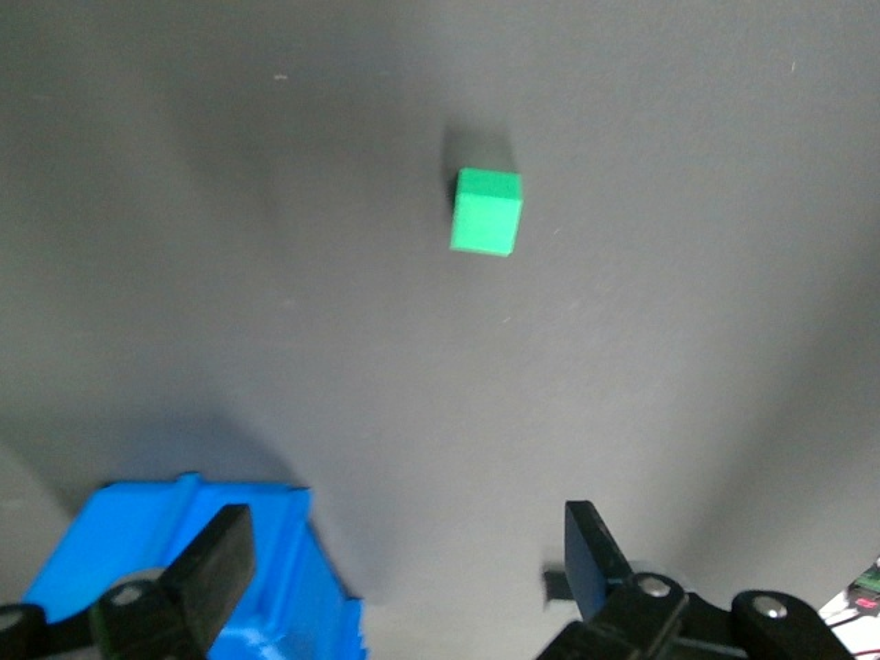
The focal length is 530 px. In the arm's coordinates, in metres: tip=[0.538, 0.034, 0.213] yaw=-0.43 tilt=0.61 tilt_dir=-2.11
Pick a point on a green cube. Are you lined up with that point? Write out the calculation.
Green cube: pixel (487, 211)
Spot straight below the gripper: (451, 206)
Offset right in the picture ≈ 0.022 m
Offset up in the picture ≈ 0.014 m
Picture right, in the arm's axes = (cos(yaw), sin(yaw)) = (cos(-0.43), sin(-0.43)) = (0.909, -0.417)
Picture up, in the arm's axes = (-sin(yaw), cos(yaw)) = (0.417, 0.909)
Move = offset right × picture right + offset up × picture up = 0.022 × (0.909, -0.417) + 0.014 × (0.417, 0.909) = (0.026, 0.004) m
Target = tip + move = (0.538, 0.034) + (0.026, 0.004) = (0.564, 0.038) m
Distance to move = √(0.026² + 0.004²) = 0.026 m
Lined up (within 0.02 m)? 0.026 ≥ 0.02, so no
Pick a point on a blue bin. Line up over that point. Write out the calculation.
Blue bin: pixel (275, 593)
Spot straight below the gripper: (451, 206)
Offset right in the picture ≈ -0.152 m
Offset up in the picture ≈ -0.319 m
Picture right, in the arm's axes = (cos(yaw), sin(yaw)) = (cos(-0.43), sin(-0.43)) = (0.909, -0.417)
Picture up, in the arm's axes = (-sin(yaw), cos(yaw)) = (0.417, 0.909)
Move = offset right × picture right + offset up × picture up = -0.152 × (0.909, -0.417) + (-0.319) × (0.417, 0.909) = (-0.271, -0.227) m
Target = tip + move = (0.538, 0.034) + (-0.271, -0.227) = (0.267, -0.193) m
Distance to move = √((-0.271)² + (-0.227)²) = 0.354 m
Lined up before moving (within 0.02 m)? 0.354 ≥ 0.02, so no
